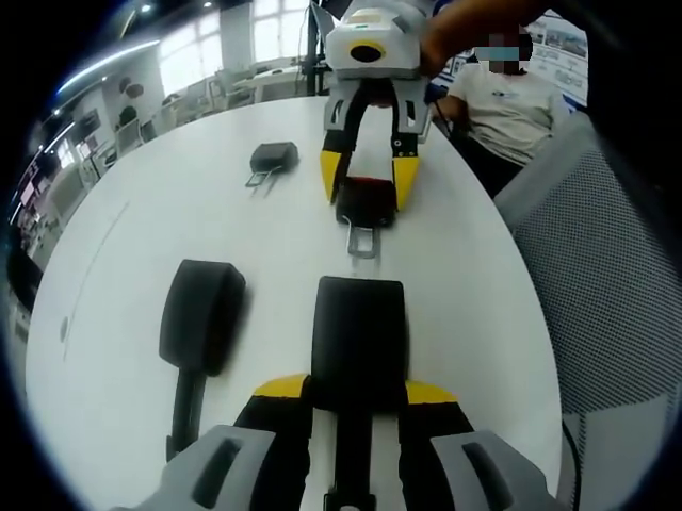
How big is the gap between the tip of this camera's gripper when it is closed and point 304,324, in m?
0.052

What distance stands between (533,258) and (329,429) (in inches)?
10.13

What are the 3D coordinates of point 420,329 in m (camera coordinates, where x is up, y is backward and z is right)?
(-0.039, -0.145, 0.047)

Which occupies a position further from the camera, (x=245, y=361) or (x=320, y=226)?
(x=320, y=226)

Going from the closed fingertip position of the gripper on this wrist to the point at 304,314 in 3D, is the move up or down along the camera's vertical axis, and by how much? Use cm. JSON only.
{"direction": "up", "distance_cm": 3.0}

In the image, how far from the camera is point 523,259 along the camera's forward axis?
0.671 feet

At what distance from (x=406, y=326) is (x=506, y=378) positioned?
3.53 inches

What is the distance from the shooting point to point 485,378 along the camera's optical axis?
12.4 cm

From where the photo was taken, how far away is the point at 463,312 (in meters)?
0.152

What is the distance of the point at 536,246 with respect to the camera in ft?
0.622

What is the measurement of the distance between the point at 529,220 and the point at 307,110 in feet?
1.574

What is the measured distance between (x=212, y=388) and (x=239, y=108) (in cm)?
72.8

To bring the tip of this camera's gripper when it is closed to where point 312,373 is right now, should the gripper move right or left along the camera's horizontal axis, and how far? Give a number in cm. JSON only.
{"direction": "left", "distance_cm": 2.2}

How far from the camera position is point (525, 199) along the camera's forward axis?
7.87 inches

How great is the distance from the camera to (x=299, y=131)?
324 millimetres

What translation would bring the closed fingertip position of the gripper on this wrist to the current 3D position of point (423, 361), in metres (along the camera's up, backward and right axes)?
(0.001, -0.017, 0.044)

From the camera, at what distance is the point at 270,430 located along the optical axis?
0.060m

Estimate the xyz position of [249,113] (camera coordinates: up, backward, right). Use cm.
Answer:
(41.0, -43.0, -25.9)

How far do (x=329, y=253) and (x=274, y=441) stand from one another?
0.142 meters

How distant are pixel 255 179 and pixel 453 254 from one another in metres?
0.233

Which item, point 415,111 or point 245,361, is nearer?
point 245,361

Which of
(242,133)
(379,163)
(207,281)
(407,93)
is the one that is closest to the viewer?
(207,281)

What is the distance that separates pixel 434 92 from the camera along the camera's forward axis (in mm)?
158

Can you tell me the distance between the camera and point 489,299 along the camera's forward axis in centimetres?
15.8

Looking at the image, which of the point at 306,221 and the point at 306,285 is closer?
the point at 306,285

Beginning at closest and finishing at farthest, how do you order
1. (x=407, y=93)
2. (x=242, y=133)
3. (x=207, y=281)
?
(x=207, y=281) < (x=407, y=93) < (x=242, y=133)

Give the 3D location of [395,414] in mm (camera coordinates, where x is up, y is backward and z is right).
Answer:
(-84, -113, 27)
